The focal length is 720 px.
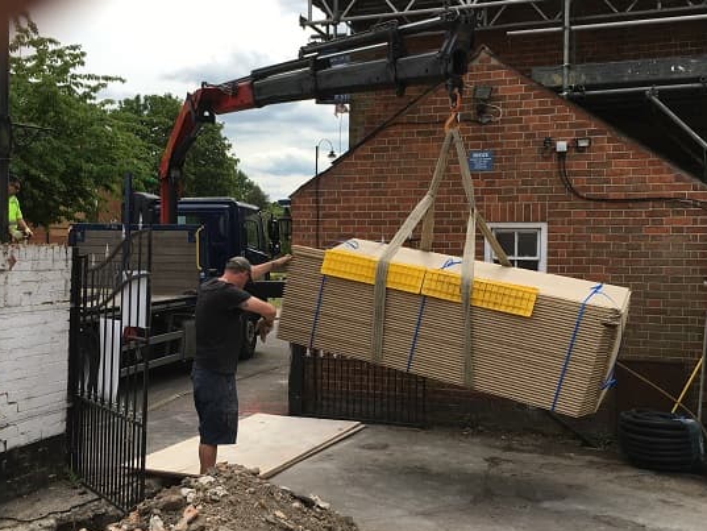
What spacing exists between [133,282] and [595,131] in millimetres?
5153

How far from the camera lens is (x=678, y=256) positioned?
24.8 ft

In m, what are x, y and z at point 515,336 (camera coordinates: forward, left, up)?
(5.40, -1.21, -0.53)

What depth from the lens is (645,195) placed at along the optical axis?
7668 mm

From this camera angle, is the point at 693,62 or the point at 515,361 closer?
the point at 515,361

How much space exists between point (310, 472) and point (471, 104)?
4506mm

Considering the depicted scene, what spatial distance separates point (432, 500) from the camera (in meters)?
5.82

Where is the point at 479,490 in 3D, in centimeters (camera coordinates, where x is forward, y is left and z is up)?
(610, -107, -191)

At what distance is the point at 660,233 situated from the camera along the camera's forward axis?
300 inches

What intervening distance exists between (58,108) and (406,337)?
10.2 metres

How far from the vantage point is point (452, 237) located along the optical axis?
8464 millimetres

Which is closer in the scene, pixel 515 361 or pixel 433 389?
pixel 515 361

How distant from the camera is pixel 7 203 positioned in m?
6.39

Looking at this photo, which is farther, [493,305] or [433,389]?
[433,389]

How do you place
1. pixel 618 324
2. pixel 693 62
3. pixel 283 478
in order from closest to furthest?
pixel 618 324 < pixel 283 478 < pixel 693 62

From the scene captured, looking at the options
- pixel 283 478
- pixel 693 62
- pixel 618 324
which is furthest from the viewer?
pixel 693 62

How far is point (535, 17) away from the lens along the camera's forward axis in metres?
9.76

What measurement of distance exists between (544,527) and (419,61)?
14.8ft

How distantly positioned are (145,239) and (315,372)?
3416 millimetres

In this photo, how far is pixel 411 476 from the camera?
6.43 meters

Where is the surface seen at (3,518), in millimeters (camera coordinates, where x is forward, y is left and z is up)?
(4951, 2442, -1763)

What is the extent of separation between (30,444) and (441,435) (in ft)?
14.0

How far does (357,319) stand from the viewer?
5.86m
